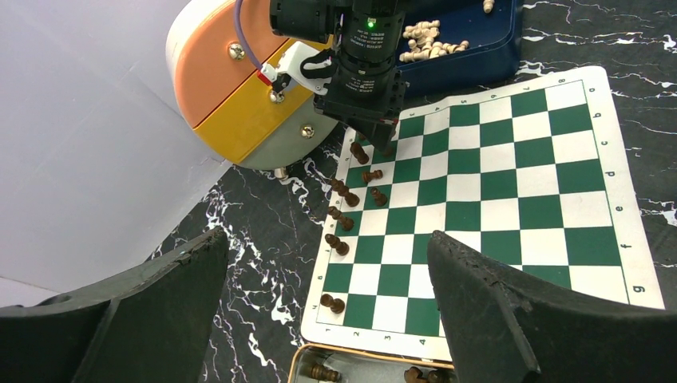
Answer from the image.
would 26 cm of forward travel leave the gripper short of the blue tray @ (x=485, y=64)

yes

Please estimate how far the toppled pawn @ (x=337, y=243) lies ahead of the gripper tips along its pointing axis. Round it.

The toppled pawn @ (x=337, y=243) is 14 cm ahead.

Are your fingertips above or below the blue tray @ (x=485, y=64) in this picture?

The fingertips appear below the blue tray @ (x=485, y=64) in the picture.

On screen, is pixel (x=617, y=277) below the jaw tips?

Yes.

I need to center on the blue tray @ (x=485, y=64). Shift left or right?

Right, no doubt.

